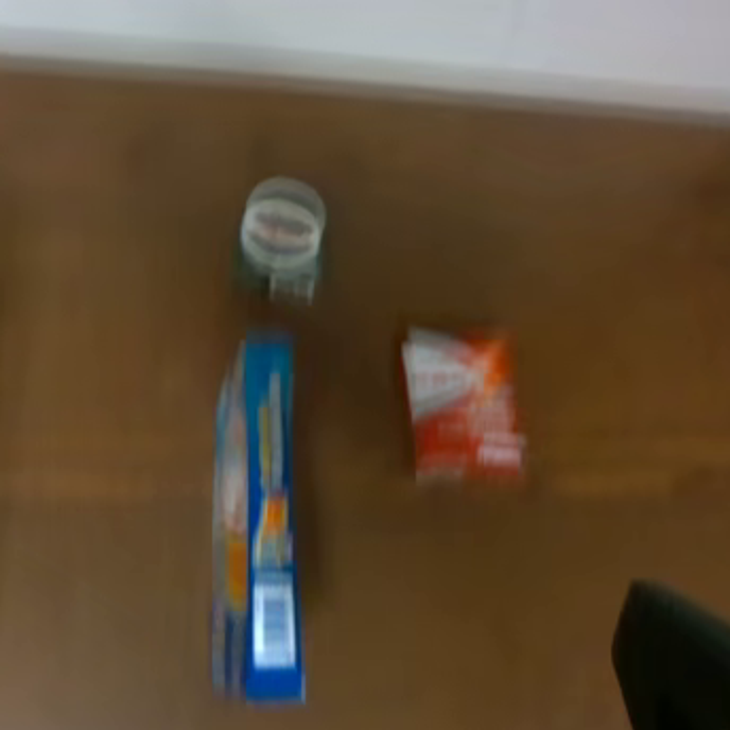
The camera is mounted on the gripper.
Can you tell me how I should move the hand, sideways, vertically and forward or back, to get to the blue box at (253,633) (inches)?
Left by 0.4 inches / down by 6.2 inches / forward by 6.2 inches.

